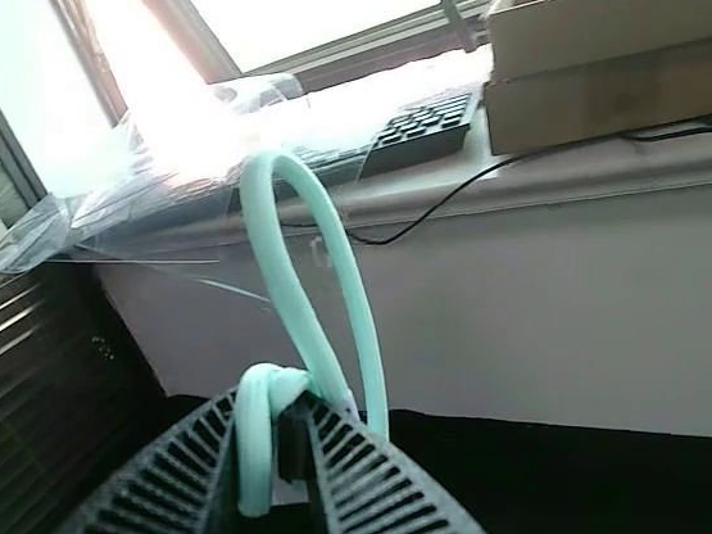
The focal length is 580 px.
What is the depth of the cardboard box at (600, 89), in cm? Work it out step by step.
Physical size ≈ 4.6 cm
Edges: (595, 63), (609, 134)
Size in the image = sqrt((609 - 595)^2 + (134 - 63)^2) = 72 px
Distance = focal length * physical size / size in the image = 580 * 4.6 / 72 = 37.1 cm
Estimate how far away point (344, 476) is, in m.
0.101
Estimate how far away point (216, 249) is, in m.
0.570
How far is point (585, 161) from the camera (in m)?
0.381
